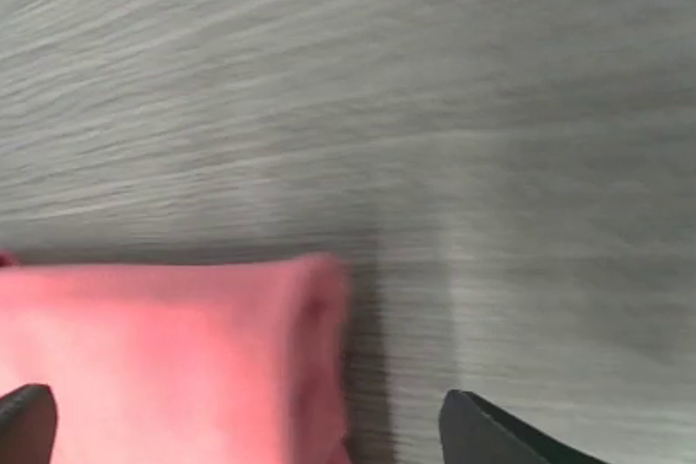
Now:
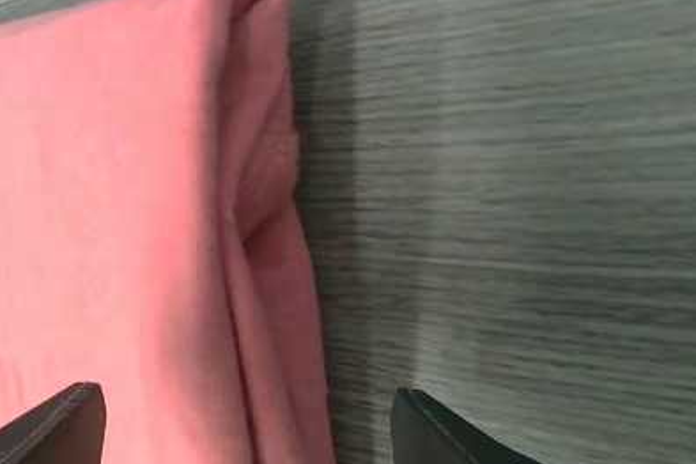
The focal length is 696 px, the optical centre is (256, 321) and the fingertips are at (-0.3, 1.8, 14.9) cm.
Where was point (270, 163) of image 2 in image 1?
[333, 437]
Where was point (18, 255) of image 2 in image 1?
out of view
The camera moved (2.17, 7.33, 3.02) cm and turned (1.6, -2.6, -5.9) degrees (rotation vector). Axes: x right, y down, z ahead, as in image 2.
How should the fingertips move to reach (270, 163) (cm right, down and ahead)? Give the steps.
Same point in image 1: (333, 437)
Lens distortion: small
With the camera's turn undone = (333, 437) rotated by (-1.6, 2.6, 5.9) degrees = (352, 467)
Parallax in y = 467 − 163 = 304 px
Pixels from centre = 467 − 321 = 146 px
Depth = (focal length × move down − pixels from centre × move ahead) / parallax = (696 × 7.33 − 146 × 3.02) / 304 = (5101.68 − 440.92) / 304 = 4660.76 / 304 = 15.3 cm
Right of the camera = (x − centre x) × depth / focal length = (270 − 256) × 15.3 / 696 = 0.3 cm
Down from the camera = (y − centre y) × depth / focal length = (163 − 321) × 15.3 / 696 = -3.5 cm
From the fingertips = (right, down, depth) − fingertips = (0.3, -3.5, 15.3) − (-0.3, 1.8, 14.9) = (0.6, -5.3, 0.4) cm
Between the fingers? no
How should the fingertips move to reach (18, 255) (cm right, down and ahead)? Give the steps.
Same point in image 1: out of view, so can't triangulate
Depth by eye ≈ 20.6 cm
Right of the camera = (x − centre x) × depth / focal length = (18 − 256) × 20.6 / 696 = -7.0 cm
Down from the camera = (y − centre y) × depth / focal length = (255 − 321) × 20.6 / 696 = -2.0 cm
From the fingertips = (right, down, depth) − fingertips = (-7.0, -2.0, 20.6) − (-0.3, 1.8, 14.9) = (-6.7, -3.8, 5.7) cm
Between the fingers? no
